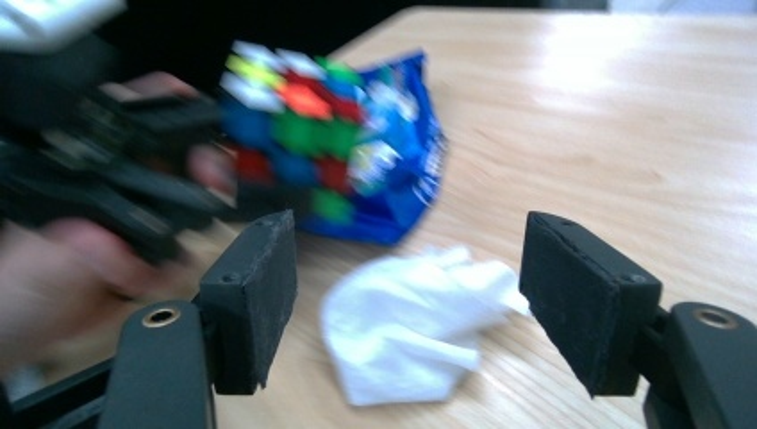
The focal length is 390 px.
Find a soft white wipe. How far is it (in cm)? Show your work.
Location: (407, 310)
Endpoints: (325, 341), (504, 316)
Apparent span = √((504 - 325)² + (341 - 316)²) = 181 px
True span ≈ 9.3 cm
Distance = focal length × true span / apparent span = 390 × 9.3 / 181 = 20.0 cm
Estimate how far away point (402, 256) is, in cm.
25.1
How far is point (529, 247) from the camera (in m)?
0.10
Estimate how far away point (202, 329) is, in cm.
6.3
